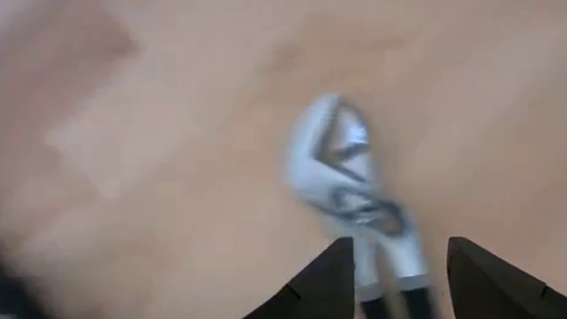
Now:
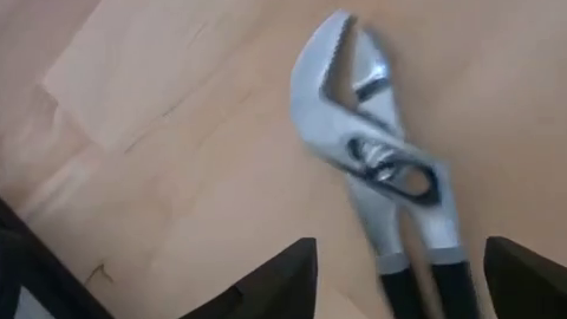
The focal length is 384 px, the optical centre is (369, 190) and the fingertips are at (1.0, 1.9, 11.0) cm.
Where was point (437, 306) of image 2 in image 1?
out of view
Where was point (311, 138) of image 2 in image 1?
[301, 189]
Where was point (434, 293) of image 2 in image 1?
[403, 317]
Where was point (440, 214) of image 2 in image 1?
[408, 248]
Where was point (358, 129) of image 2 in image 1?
[341, 182]
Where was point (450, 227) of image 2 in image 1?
[416, 258]
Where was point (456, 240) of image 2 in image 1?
[420, 269]
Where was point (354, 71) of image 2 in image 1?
[338, 137]
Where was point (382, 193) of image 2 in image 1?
[359, 233]
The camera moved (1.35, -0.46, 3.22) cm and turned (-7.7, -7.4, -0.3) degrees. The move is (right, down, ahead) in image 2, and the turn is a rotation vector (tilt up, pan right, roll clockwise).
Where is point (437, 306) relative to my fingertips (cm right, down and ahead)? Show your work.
In image 1: out of view, so can't triangulate
Depth ≈ 14.4 cm
Right of the camera = (x - centre x) · depth / focal length = (437 - 369) · 14.4 / 384 = 2.6 cm
Down from the camera = (y - centre y) · depth / focal length = (306 - 190) · 14.4 / 384 = 4.4 cm
From the fingertips = (right, down, depth) - fingertips = (2.6, 4.4, 14.4) - (1.0, 1.9, 11.0) = (1.6, 2.5, 3.4) cm
Would the fingertips close on that exact spot? no
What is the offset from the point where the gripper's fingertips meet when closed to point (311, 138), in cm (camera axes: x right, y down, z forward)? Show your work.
In image 1: (301, 189)
Lens distortion: small
Corrected for the turn = (301, 189) rotated by (7.7, 7.4, 0.3) degrees = (351, 137)
Parallax in x = 351 - 311 = 40 px
Pixels from centre = 351 - 369 = -18 px
Depth = (focal length · move right - pixels from centre · move ahead) / parallax = (384 · 1.35 - (-18) · 3.22) / 40 = (518.4 - (-57.96)) / 40 = 576.36 / 40 = 14.4 cm
Right of the camera = (x - centre x) · depth / focal length = (311 - 369) · 14.4 / 384 = -2.2 cm
Down from the camera = (y - centre y) · depth / focal length = (138 - 190) · 14.4 / 384 = -2.0 cm
From the fingertips = (right, down, depth) - fingertips = (-2.2, -2.0, 14.4) - (1.0, 1.9, 11.0) = (-3.2, -3.9, 3.4) cm
Would the fingertips close on that exact spot? no
